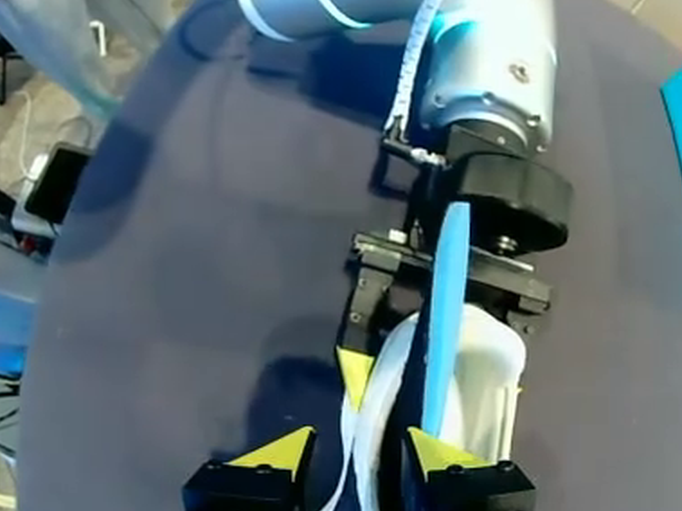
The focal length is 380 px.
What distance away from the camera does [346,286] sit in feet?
0.879

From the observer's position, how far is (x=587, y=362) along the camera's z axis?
0.259m

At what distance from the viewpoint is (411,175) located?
0.974 feet

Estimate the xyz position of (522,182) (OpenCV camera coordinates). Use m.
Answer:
(0.081, -0.034, 0.155)

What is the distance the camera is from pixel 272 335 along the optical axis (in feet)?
0.838

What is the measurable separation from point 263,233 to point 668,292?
1.307 feet

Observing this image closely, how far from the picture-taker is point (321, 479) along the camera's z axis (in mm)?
227

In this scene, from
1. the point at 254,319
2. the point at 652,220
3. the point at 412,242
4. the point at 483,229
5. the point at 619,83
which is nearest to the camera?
the point at 483,229

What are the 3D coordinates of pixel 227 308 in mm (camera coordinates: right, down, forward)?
(-81, 37, 259)

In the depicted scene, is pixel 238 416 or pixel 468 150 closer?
pixel 468 150

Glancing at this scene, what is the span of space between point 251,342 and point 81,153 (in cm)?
82.4

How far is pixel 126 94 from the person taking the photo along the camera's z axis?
1.027 feet

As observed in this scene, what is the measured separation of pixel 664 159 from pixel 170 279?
0.555m

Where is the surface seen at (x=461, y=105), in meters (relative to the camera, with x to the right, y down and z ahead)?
(0.075, -0.097, 0.220)

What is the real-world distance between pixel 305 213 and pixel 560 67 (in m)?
0.356

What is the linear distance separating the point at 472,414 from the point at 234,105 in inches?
11.87

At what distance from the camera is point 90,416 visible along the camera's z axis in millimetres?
228

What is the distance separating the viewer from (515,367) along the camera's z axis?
154 mm

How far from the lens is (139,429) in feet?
0.752

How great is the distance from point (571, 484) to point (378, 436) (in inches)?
8.35

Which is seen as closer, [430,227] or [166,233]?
[430,227]

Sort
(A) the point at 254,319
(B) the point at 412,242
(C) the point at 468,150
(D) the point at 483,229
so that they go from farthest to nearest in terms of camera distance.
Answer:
(A) the point at 254,319 > (B) the point at 412,242 > (C) the point at 468,150 > (D) the point at 483,229
